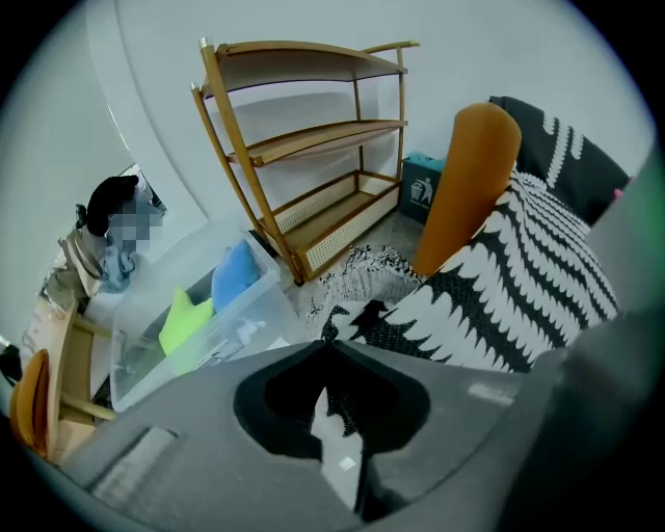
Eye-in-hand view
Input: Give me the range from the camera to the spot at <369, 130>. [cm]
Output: 40.4 cm
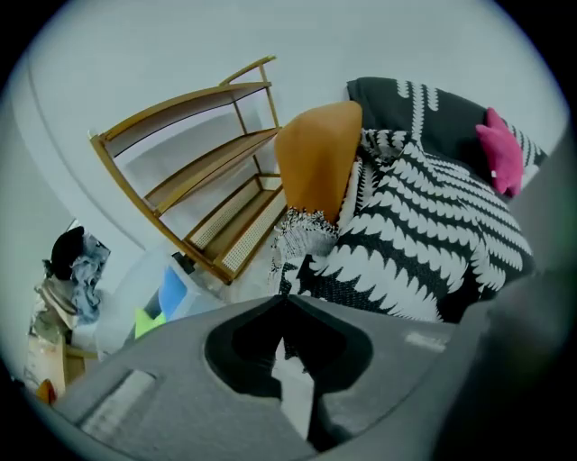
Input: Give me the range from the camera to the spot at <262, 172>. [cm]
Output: 94.8 cm
